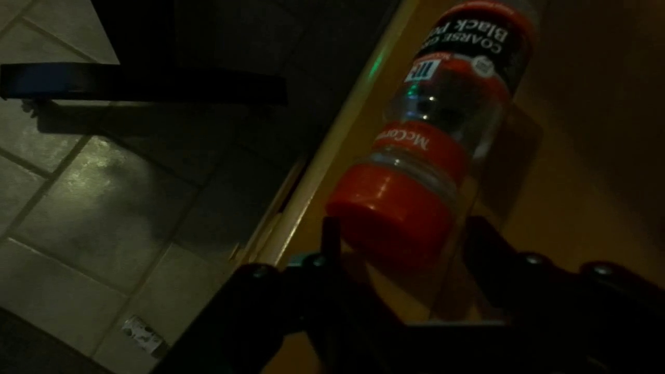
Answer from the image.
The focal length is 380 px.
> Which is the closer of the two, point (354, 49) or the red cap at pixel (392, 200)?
the red cap at pixel (392, 200)
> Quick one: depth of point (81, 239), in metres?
approximately 0.898 metres
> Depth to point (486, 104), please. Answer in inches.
approximately 6.3 inches
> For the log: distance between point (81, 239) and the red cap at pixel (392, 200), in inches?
approximately 38.8 inches
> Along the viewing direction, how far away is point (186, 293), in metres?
approximately 0.929 metres
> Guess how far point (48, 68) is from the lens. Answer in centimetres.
approximately 85.1 centimetres
